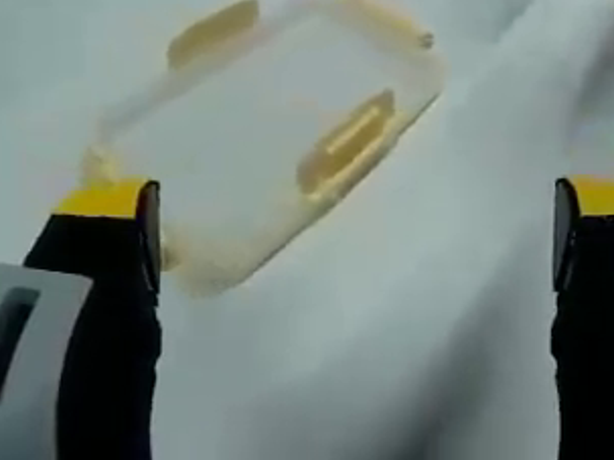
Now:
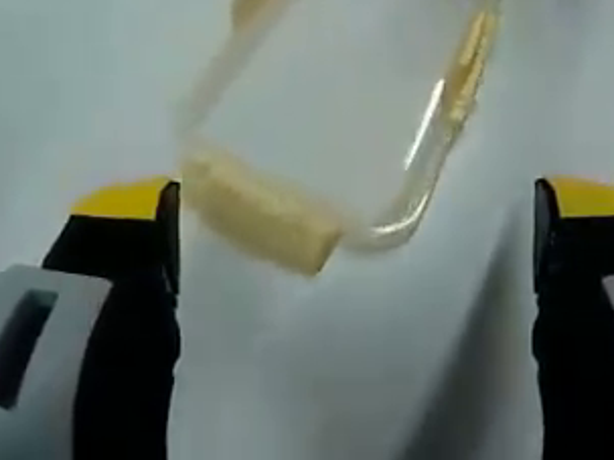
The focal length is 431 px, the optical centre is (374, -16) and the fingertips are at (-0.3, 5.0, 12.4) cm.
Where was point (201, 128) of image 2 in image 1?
[117, 136]
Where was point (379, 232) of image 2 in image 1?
[215, 270]
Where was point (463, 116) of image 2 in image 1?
[331, 197]
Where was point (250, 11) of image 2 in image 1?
[187, 55]
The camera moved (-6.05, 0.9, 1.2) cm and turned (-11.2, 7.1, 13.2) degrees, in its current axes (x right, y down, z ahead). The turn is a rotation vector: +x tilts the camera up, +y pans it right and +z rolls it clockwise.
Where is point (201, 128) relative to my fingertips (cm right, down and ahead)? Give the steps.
Match in image 1: (117, 136)
Lens distortion: too large to triangulate
Depth by eye: about 16.7 cm
Right of the camera: about -7.4 cm
Down from the camera: about 6.2 cm
Offset = (right, down, depth) - fingertips = (-7.4, 6.2, 16.7) - (-0.3, 5.0, 12.4) = (-7.1, 1.2, 4.3) cm
Between the fingers? no
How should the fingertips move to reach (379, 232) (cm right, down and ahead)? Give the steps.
Match in image 1: (215, 270)
Lens distortion: too large to triangulate
Depth by eye: about 13.9 cm
Right of the camera: about 0.2 cm
Down from the camera: about 9.1 cm
Offset = (right, down, depth) - fingertips = (0.2, 9.1, 13.9) - (-0.3, 5.0, 12.4) = (0.5, 4.1, 1.5) cm
Between the fingers? no
